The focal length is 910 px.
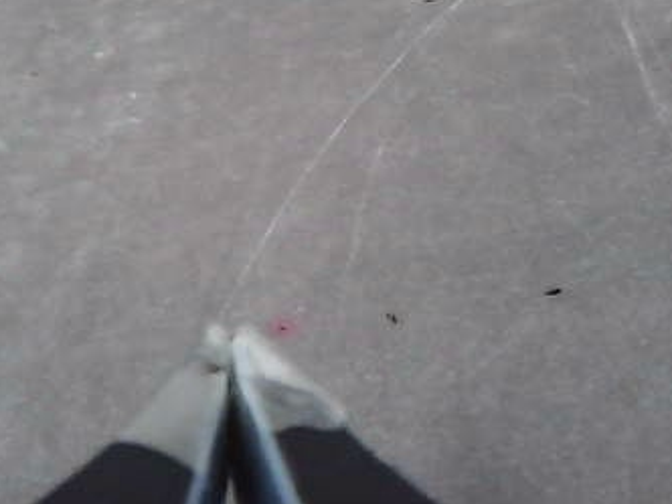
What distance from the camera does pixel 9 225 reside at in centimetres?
38.2

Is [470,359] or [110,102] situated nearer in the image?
[470,359]

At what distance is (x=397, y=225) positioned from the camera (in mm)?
350

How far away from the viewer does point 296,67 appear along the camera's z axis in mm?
461

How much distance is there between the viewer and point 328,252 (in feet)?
1.125

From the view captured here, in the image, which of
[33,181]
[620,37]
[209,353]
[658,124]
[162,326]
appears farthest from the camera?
[620,37]

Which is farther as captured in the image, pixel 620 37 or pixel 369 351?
pixel 620 37

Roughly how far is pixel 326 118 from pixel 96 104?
0.128 m

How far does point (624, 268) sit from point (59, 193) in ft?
0.767

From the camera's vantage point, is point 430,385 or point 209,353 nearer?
point 209,353

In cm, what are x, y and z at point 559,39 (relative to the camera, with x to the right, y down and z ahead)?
(10.6, -10.2, 44.6)

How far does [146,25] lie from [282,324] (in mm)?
285

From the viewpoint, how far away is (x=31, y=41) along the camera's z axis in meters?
0.536

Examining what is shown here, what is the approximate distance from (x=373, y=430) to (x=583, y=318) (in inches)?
3.06

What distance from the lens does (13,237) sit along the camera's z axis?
0.375 meters

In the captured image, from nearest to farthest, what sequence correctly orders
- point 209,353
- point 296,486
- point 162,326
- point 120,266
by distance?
point 296,486 → point 209,353 → point 162,326 → point 120,266

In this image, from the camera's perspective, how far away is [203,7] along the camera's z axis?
54.1cm

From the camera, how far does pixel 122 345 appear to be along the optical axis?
0.316 meters

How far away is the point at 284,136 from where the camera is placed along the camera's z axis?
0.411 metres

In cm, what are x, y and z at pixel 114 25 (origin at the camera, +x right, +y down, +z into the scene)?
(-13.4, -13.8, 53.8)

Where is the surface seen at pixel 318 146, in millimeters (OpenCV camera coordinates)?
(-7, -46, 399)

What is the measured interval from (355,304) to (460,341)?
1.53 inches

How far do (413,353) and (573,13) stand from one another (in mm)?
244
